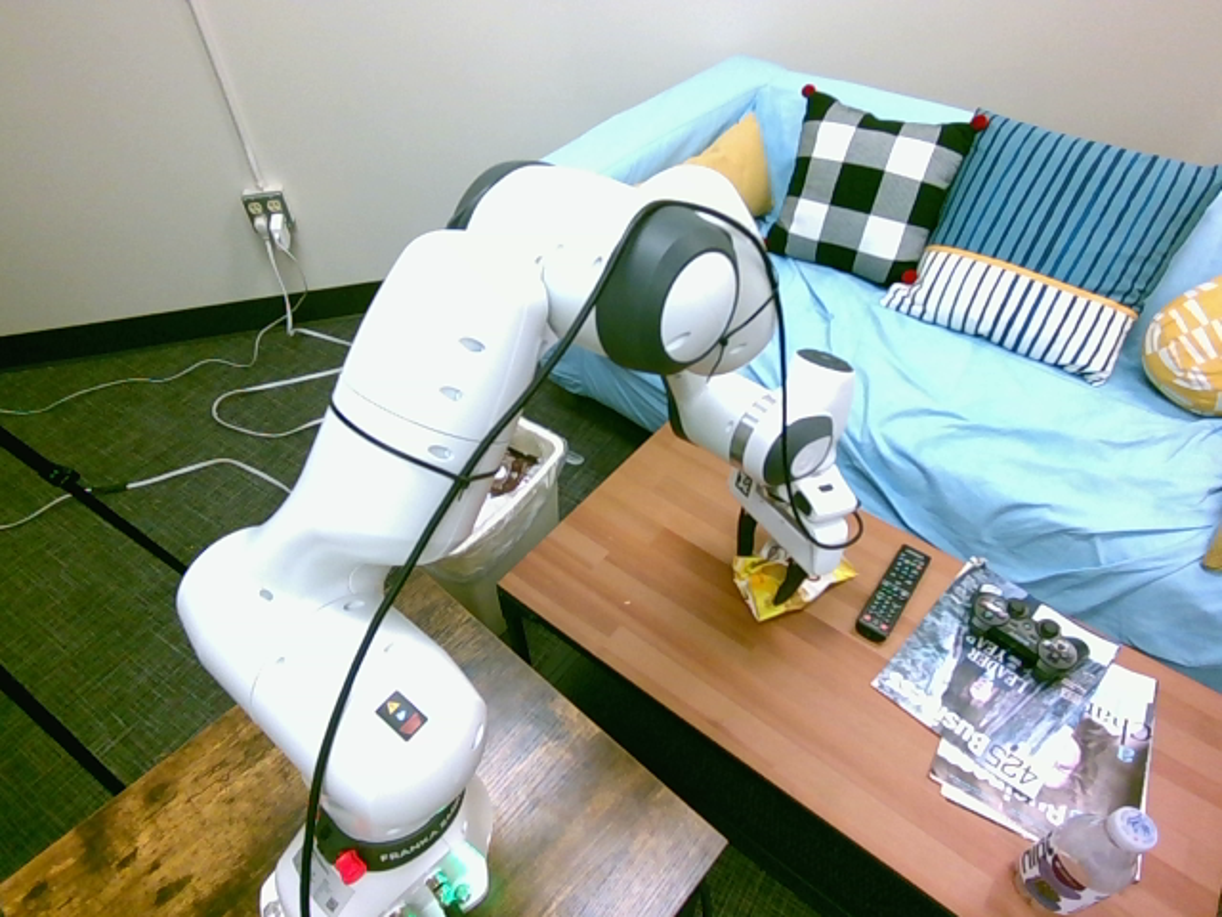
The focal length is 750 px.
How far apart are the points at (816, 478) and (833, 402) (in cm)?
10.4
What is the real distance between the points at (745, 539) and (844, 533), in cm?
18.0
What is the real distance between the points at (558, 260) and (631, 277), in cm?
5.5
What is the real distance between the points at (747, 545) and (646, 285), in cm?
67.8
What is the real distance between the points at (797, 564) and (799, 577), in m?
0.025
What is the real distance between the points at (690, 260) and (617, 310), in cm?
4.9
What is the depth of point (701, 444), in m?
0.849
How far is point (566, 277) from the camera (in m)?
0.449
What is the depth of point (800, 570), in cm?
94.3
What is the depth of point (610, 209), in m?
0.446
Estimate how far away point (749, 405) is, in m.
0.806
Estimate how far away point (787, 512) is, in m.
0.934
